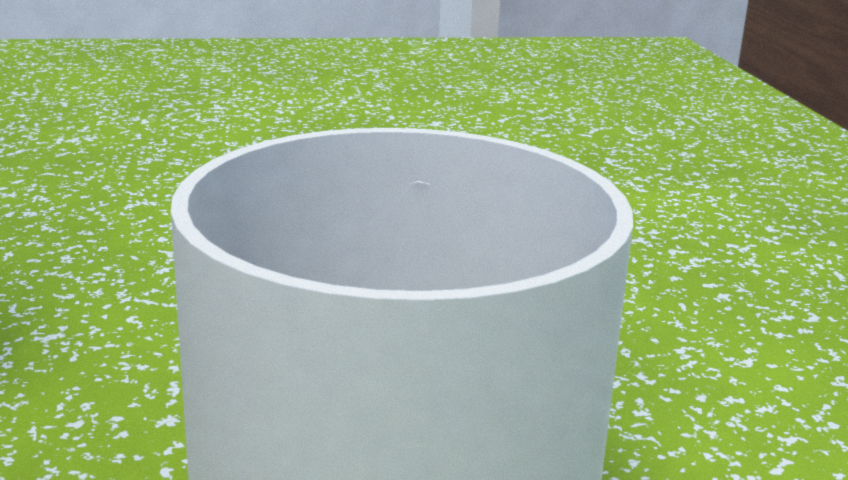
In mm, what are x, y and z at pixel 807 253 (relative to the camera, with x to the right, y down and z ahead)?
(145, 5, 398)

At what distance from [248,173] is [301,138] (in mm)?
16

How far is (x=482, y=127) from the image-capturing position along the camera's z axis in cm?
52.9

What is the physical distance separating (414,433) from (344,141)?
0.088m

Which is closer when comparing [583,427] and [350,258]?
[583,427]

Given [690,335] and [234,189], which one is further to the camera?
[690,335]

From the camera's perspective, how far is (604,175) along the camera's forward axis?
0.470 metres

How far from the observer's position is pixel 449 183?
0.248m

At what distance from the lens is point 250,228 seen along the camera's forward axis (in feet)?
0.770

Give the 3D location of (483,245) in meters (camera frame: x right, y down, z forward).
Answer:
(0.014, 0.001, 0.251)

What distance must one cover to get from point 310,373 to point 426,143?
0.086m

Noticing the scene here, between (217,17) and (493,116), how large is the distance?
1905mm

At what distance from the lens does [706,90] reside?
61.0 centimetres

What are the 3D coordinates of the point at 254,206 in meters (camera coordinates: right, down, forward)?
(-0.038, -0.007, 0.234)

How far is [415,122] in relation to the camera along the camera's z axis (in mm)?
533

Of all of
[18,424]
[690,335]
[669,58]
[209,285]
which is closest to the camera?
[209,285]

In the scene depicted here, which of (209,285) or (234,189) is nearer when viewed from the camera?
(209,285)

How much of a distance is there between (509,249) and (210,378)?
85 mm

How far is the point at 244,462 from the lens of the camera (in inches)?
7.45

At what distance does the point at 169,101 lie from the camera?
1.811ft

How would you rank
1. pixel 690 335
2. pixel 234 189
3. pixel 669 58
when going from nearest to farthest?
pixel 234 189, pixel 690 335, pixel 669 58

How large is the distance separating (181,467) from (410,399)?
11.1 centimetres

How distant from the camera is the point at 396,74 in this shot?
618mm
